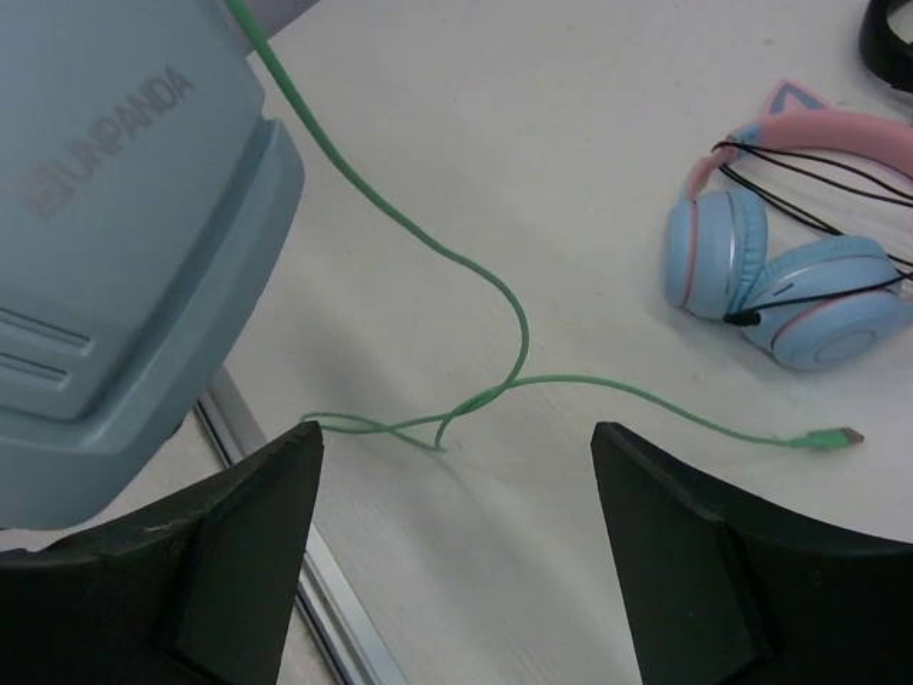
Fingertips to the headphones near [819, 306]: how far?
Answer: 24.7 cm.
